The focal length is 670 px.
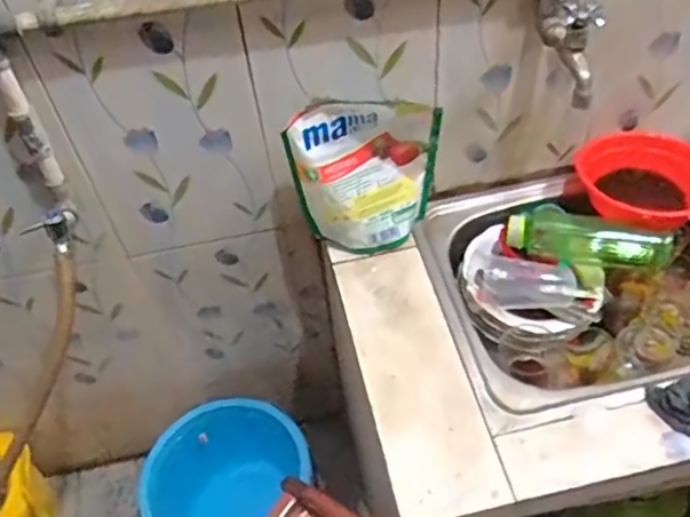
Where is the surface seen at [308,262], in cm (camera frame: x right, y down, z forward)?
(-6.2, 0.7, 113.2)

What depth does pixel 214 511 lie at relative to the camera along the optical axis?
1192mm

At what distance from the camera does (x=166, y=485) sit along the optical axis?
1.21 meters

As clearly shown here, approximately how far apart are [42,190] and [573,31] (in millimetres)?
700

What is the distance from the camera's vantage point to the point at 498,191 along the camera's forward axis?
1040 millimetres

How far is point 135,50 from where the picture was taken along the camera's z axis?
790 mm

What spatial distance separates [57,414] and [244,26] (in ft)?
2.93

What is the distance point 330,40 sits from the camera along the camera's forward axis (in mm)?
826

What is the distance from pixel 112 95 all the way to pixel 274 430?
69.6 cm

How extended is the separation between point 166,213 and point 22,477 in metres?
0.67

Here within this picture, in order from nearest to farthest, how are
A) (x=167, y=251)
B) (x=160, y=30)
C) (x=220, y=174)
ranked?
(x=160, y=30) → (x=220, y=174) → (x=167, y=251)

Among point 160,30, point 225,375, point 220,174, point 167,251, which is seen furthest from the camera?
point 225,375

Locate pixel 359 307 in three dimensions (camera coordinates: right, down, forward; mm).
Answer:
(20, 67, 922)

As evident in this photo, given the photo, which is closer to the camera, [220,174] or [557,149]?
[220,174]

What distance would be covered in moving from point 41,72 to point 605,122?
80.0 cm

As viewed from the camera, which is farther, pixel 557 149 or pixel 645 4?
pixel 557 149

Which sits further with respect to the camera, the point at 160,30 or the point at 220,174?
the point at 220,174

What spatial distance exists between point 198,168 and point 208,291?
267 millimetres

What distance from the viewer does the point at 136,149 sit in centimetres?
89.2

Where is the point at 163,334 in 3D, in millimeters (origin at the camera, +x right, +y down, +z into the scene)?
(-325, 136, 1200)

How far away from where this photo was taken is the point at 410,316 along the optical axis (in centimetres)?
90.8

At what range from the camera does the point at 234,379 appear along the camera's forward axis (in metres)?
1.35

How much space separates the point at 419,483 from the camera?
766 millimetres
